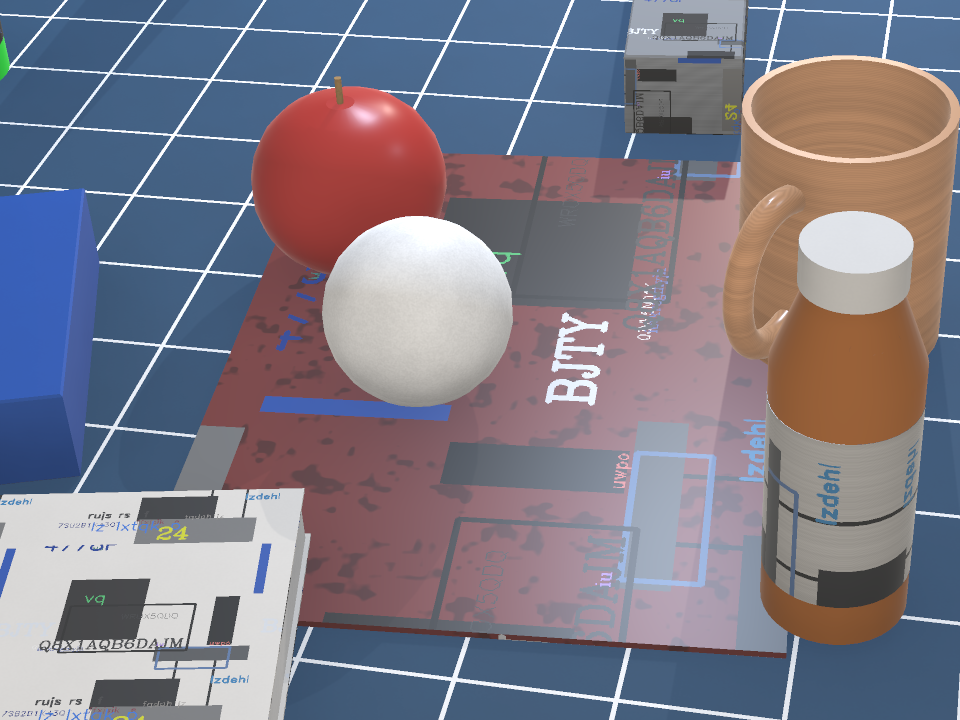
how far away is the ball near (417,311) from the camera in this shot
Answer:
Approximately 65.5 centimetres
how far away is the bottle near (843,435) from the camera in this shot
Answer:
Approximately 54.8 centimetres
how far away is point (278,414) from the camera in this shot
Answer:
Approximately 69.9 centimetres
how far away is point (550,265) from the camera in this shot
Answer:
Approximately 76.3 centimetres
